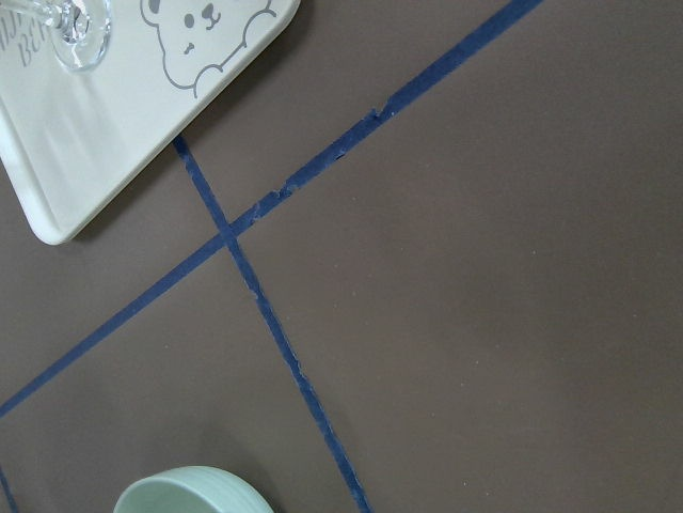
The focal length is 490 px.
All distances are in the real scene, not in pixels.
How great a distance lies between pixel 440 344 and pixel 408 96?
0.448ft

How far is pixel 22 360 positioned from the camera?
46.4cm

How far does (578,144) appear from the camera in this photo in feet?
0.76

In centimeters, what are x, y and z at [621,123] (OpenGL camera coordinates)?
(12.6, 5.9, -22.3)

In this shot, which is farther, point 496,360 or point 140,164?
point 140,164

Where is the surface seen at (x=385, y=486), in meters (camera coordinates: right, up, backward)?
(0.026, -0.140, -0.298)

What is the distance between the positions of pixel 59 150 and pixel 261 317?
0.760 ft

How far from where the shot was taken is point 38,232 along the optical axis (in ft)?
1.34

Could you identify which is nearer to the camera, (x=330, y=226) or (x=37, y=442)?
(x=330, y=226)

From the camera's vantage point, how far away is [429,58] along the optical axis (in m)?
0.26

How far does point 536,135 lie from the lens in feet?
0.79

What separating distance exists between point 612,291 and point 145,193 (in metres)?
0.31

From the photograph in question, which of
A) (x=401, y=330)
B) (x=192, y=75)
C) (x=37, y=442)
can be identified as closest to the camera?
(x=401, y=330)

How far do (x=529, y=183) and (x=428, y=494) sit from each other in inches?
7.26

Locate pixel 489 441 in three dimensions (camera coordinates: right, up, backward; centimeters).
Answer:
(7.9, -10.1, -26.6)

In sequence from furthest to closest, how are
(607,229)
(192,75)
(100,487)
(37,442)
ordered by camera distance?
(37,442)
(100,487)
(192,75)
(607,229)

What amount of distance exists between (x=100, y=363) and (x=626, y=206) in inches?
15.58

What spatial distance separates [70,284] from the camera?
0.42 meters

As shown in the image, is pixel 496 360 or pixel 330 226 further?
pixel 330 226

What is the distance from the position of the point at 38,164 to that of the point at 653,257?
0.45m

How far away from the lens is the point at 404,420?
0.29m

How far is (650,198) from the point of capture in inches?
8.69

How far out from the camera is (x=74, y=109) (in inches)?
15.34
